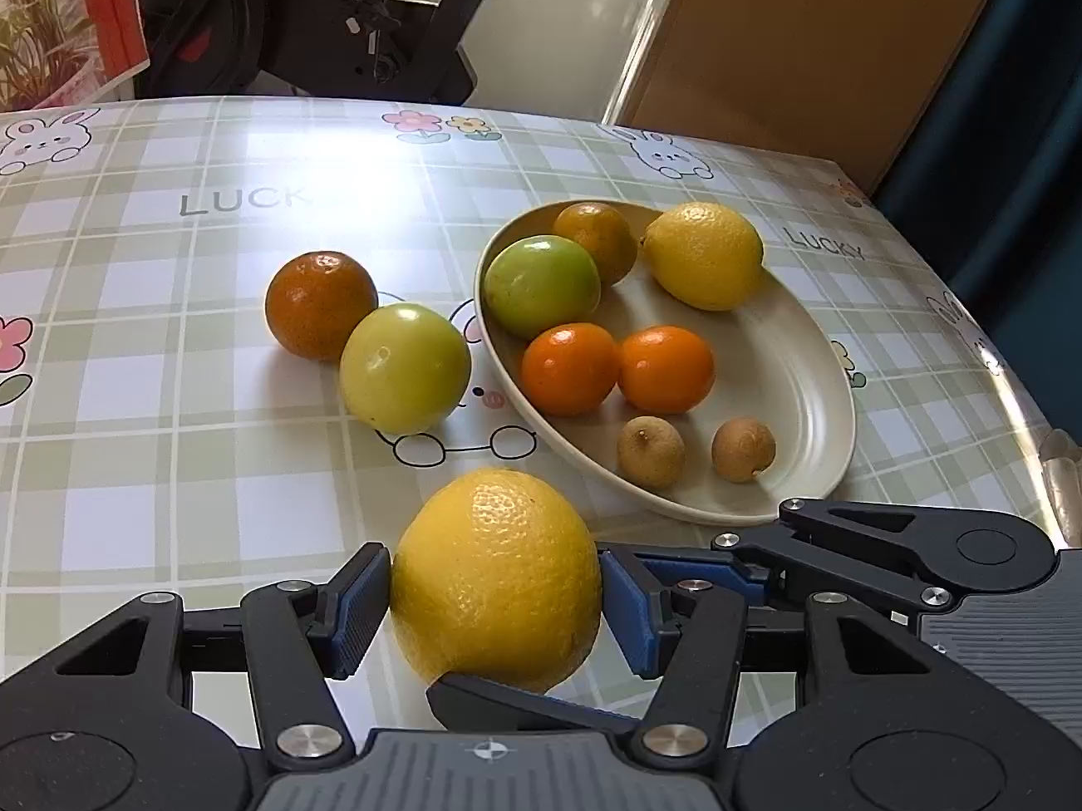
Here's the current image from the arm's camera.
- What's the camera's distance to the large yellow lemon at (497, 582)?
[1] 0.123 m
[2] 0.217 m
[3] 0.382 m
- [1] 0.123 m
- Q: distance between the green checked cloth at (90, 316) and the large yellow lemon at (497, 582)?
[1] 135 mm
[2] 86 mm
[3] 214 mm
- [3] 214 mm
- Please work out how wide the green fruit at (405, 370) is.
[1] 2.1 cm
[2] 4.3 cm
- [2] 4.3 cm
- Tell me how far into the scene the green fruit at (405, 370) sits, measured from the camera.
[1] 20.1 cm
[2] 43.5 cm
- [1] 20.1 cm
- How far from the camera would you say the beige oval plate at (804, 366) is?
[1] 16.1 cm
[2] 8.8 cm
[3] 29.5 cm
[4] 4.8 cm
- [3] 29.5 cm
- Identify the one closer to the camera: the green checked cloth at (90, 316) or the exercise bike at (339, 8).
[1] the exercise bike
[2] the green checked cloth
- [2] the green checked cloth
